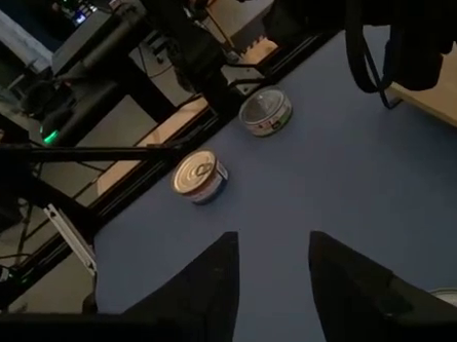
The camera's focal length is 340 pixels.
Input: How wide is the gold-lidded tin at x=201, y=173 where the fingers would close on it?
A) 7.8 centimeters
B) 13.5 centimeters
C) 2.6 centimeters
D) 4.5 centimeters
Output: A
